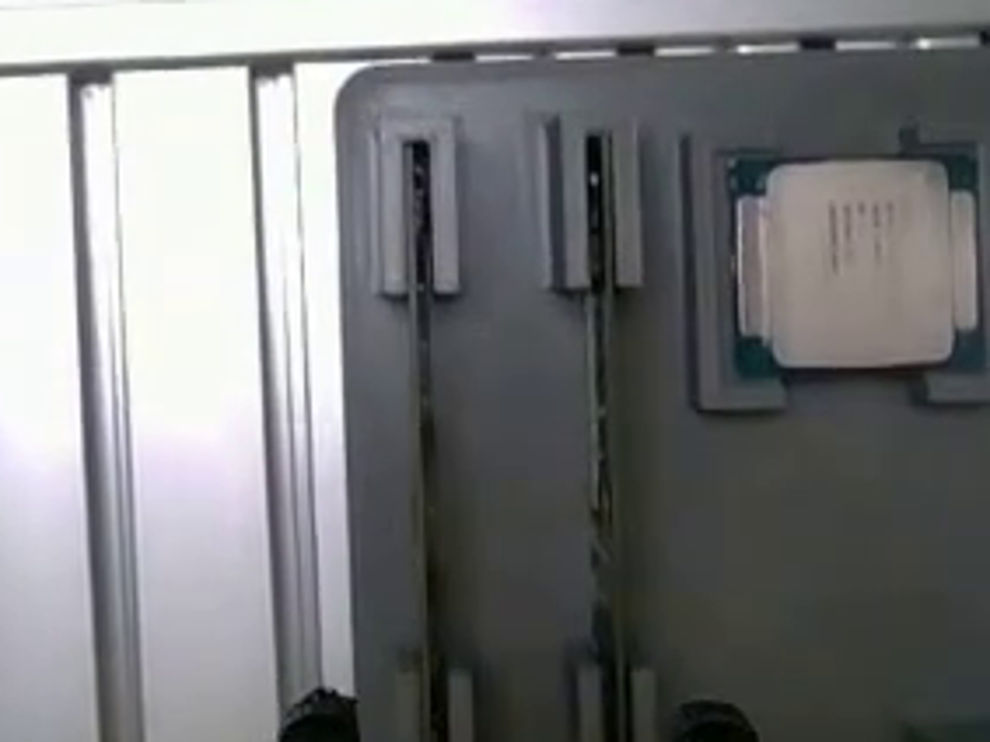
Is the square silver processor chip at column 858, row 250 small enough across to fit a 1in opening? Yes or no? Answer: No
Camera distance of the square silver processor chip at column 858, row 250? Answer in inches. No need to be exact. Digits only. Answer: 11
